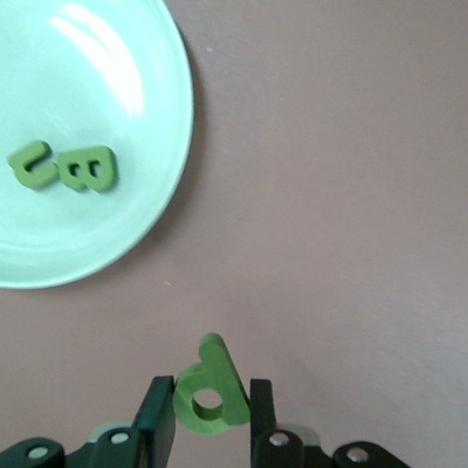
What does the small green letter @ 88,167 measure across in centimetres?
2.3 centimeters

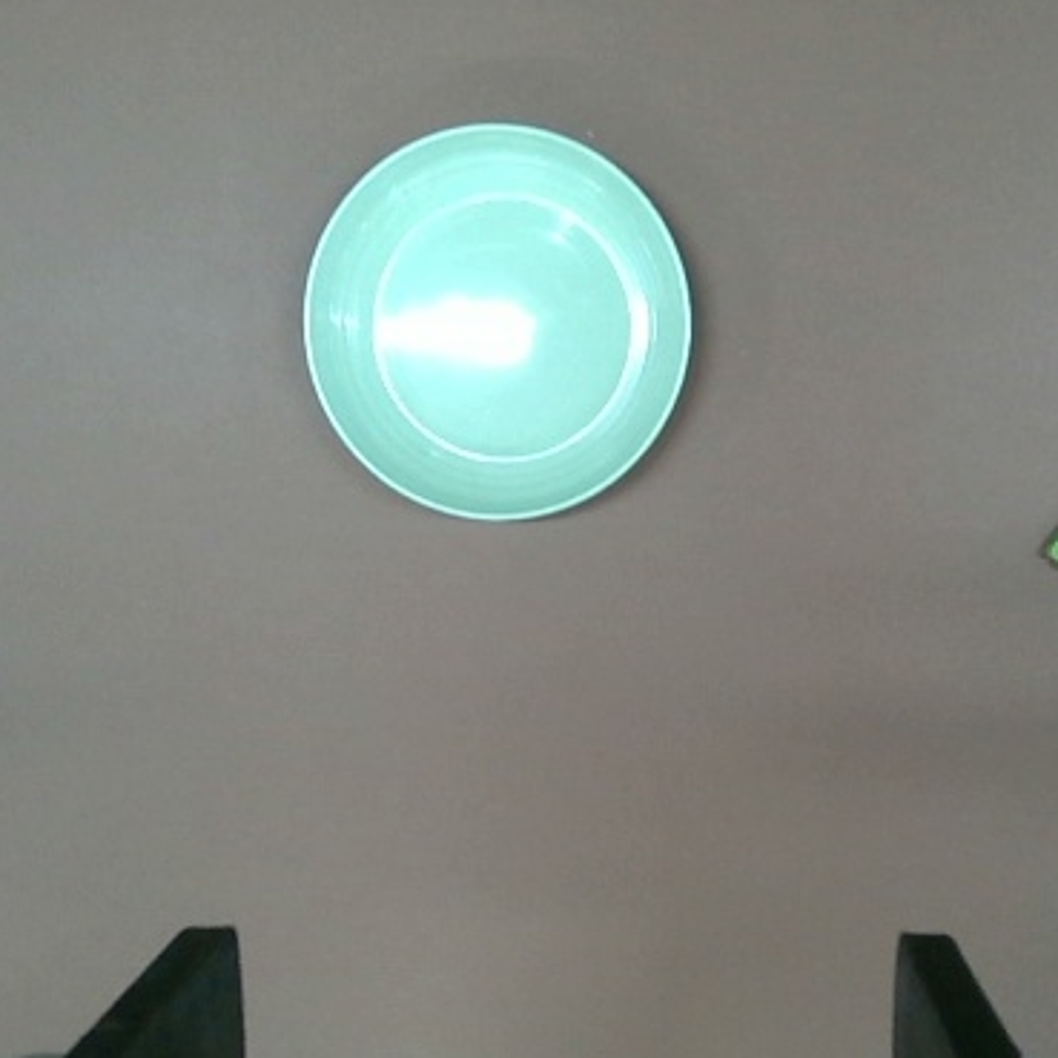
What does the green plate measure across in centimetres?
19.8 centimeters

